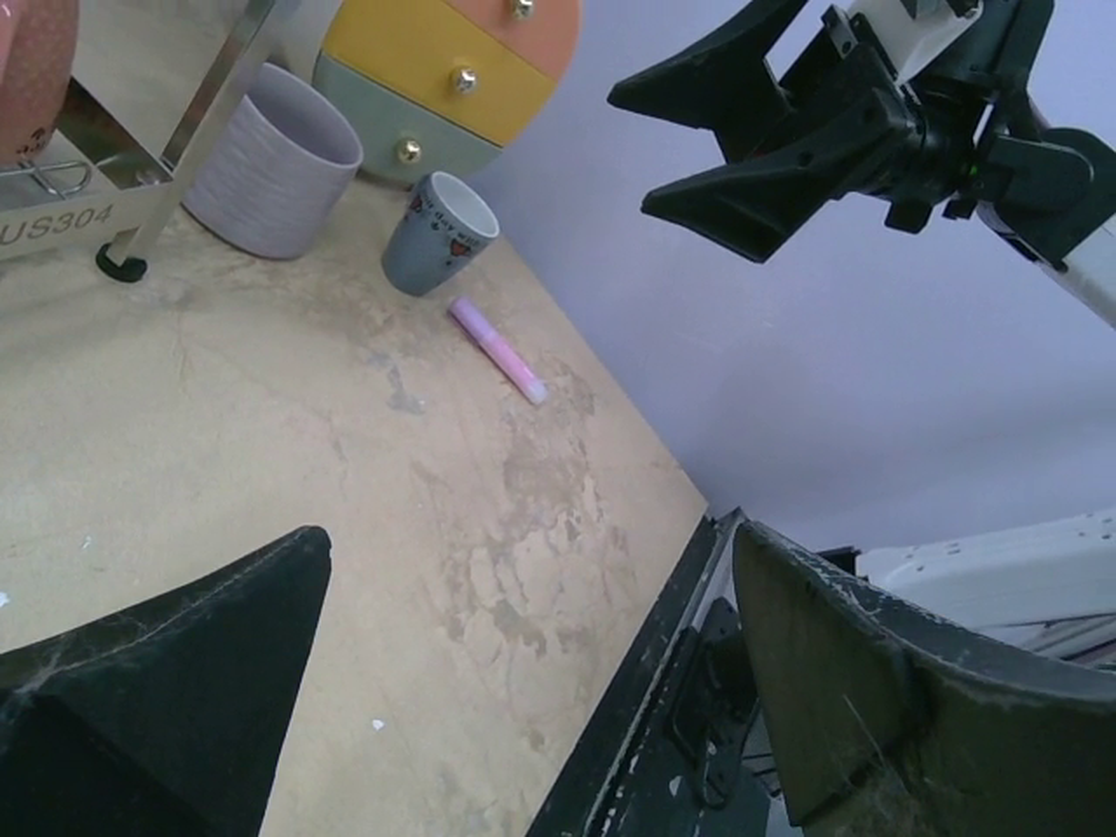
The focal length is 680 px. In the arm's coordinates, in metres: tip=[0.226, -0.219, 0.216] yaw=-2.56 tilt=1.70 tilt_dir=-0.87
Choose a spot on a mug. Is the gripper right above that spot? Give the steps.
Mug: pixel (28, 105)
Where the gripper would land: (143, 830)
Gap right in the picture ≈ -0.185 m
Gap up in the picture ≈ 0.204 m
Picture right, in the arm's axes = (cos(yaw), sin(yaw)) = (cos(-2.56), sin(-2.56)) = (-0.836, -0.549)
Picture up, in the arm's axes = (-sin(yaw), cos(yaw)) = (0.549, -0.836)
Move = gap right × picture right + gap up × picture up = -0.185 × (-0.836, -0.549) + 0.204 × (0.549, -0.836) = (0.267, -0.069) m
Goal = tip + move = (0.226, -0.219) + (0.267, -0.069) = (0.493, -0.288) m
Distance to move = √(0.267² + (-0.069)²) = 0.276 m
Lined up (within 0.02 m)? 0.276 ≥ 0.02, so no
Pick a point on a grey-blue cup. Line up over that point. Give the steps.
Grey-blue cup: pixel (447, 225)
Where the gripper would land: (143, 830)
Gap right in the picture ≈ 0.004 m
Gap up in the picture ≈ 0.402 m
Picture right, in the arm's axes = (cos(yaw), sin(yaw)) = (cos(-2.56), sin(-2.56)) = (-0.836, -0.549)
Picture up, in the arm's axes = (-sin(yaw), cos(yaw)) = (0.549, -0.836)
Move = gap right × picture right + gap up × picture up = 0.004 × (-0.836, -0.549) + 0.402 × (0.549, -0.836) = (0.217, -0.338) m
Goal = tip + move = (0.226, -0.219) + (0.217, -0.338) = (0.443, -0.557) m
Distance to move = √(0.217² + (-0.338)²) = 0.402 m
Lined up to begin with (within 0.02 m)? 0.402 ≥ 0.02, so no
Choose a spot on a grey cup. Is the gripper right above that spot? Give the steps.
Grey cup: pixel (281, 166)
Where the gripper would land: (143, 830)
Gap right in the picture ≈ -0.105 m, after correcting for the viewing angle (in raw pixels, the point is right of the landing spot)
Gap up in the picture ≈ 0.324 m
Picture right, in the arm's axes = (cos(yaw), sin(yaw)) = (cos(-2.56), sin(-2.56)) = (-0.836, -0.549)
Picture up, in the arm's axes = (-sin(yaw), cos(yaw)) = (0.549, -0.836)
Move = gap right × picture right + gap up × picture up = -0.105 × (-0.836, -0.549) + 0.324 × (0.549, -0.836) = (0.266, -0.213) m
Goal = tip + move = (0.226, -0.219) + (0.266, -0.213) = (0.492, -0.432) m
Distance to move = √(0.266² + (-0.213)²) = 0.341 m
Lined up (within 0.02 m)? 0.341 ≥ 0.02, so no
